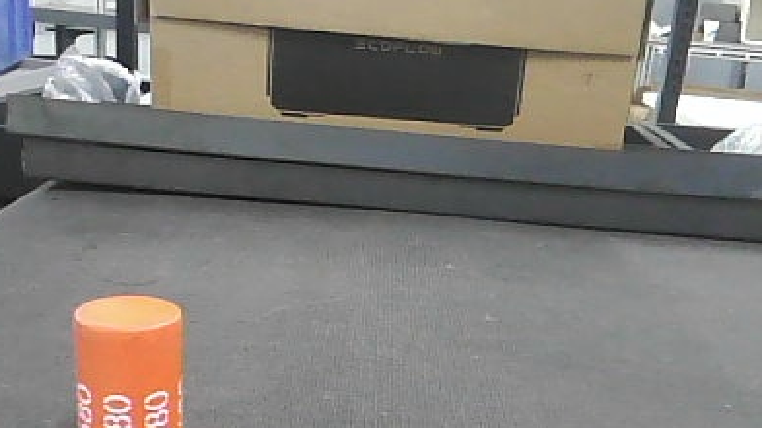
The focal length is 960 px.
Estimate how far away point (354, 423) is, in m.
0.505
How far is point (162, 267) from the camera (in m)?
0.726
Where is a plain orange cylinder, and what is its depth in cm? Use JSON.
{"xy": [129, 337], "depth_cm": 39.3}
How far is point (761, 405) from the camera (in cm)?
57.0
